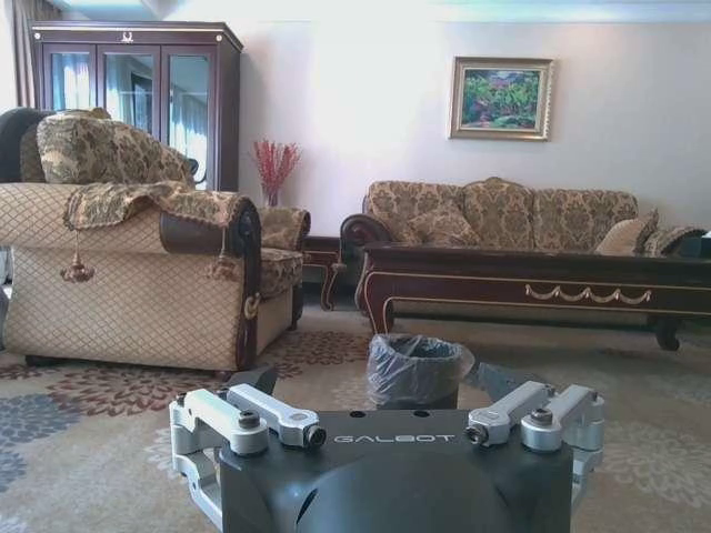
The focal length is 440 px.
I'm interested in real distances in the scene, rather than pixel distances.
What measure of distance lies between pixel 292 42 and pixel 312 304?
2.23 meters

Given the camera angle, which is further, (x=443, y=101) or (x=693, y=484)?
(x=443, y=101)

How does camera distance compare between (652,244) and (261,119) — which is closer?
(652,244)

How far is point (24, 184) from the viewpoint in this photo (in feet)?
4.83

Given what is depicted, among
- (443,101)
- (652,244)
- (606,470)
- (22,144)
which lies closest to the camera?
(606,470)

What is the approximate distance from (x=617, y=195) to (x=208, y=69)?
326.5 centimetres

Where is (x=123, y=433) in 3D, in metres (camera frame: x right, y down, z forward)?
(-0.621, 0.429, 1.159)

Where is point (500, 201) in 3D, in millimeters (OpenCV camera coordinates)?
(1106, -551, 3362)

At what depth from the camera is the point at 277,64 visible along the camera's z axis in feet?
12.11

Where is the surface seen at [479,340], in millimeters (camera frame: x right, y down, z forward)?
(663, 364, 2365)

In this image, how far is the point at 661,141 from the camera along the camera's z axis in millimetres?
3492

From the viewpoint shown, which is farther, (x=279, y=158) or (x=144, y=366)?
(x=279, y=158)

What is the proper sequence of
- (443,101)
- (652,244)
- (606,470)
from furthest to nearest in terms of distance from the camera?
(443,101)
(652,244)
(606,470)

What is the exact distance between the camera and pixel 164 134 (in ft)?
11.23

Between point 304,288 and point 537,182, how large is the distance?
2.12 meters

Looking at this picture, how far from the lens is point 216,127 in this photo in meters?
3.38

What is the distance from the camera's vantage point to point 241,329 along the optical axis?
5.071ft

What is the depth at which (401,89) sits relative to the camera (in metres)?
3.63

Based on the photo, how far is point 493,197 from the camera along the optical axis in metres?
3.38

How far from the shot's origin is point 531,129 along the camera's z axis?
356.5 cm

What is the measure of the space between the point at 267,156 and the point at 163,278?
7.294 feet

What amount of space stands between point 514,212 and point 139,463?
119.53 inches

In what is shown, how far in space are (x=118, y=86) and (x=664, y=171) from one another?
4437 mm
